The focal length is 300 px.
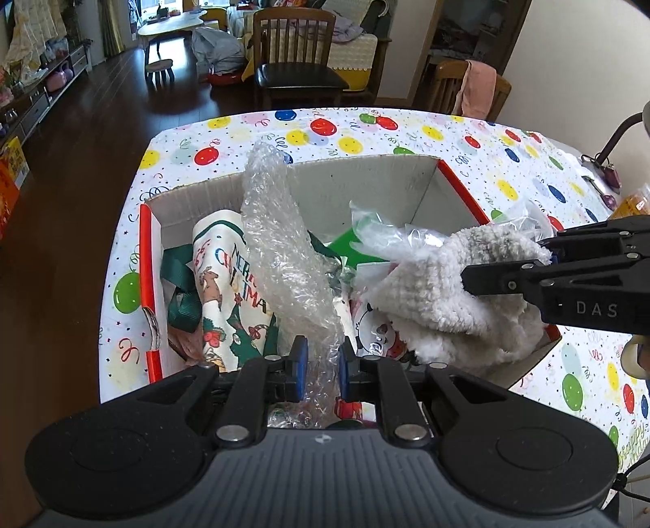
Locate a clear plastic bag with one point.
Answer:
(390,239)

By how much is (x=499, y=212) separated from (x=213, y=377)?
0.47 m

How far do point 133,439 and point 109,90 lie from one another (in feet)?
10.78

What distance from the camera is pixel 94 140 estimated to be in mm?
1529

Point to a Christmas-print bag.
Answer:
(227,292)

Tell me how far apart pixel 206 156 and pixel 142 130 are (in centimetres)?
177.6

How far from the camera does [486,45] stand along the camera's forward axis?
216.7 cm

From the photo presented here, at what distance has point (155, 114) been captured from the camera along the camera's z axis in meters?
1.73

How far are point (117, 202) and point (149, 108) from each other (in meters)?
1.06

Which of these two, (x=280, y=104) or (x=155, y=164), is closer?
(x=155, y=164)

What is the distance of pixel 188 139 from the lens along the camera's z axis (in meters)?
0.41

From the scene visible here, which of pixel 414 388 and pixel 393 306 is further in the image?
pixel 393 306

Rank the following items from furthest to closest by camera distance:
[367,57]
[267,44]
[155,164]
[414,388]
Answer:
[367,57]
[267,44]
[155,164]
[414,388]

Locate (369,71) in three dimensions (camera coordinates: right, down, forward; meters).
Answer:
(0.308, -1.288, 1.643)

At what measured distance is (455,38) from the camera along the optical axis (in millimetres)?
2417

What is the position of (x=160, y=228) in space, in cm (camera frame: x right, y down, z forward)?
(-12.7, -3.4, 21.5)

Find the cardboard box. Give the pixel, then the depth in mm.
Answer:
(366,182), 276 mm

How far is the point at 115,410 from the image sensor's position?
5.6cm

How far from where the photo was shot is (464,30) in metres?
2.39

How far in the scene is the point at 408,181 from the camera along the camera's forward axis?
0.29 metres
